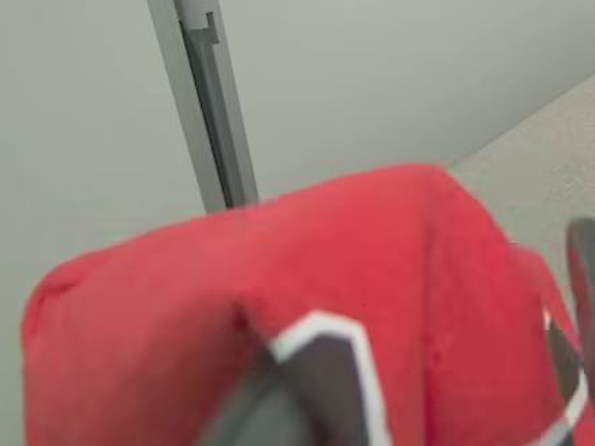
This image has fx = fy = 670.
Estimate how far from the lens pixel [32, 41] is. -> 637 mm.
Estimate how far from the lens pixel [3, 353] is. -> 708 mm.
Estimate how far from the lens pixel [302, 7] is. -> 806 mm.
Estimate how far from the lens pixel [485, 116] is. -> 1138 mm.
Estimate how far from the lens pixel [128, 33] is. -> 689 mm.
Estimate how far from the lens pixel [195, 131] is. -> 772 mm.
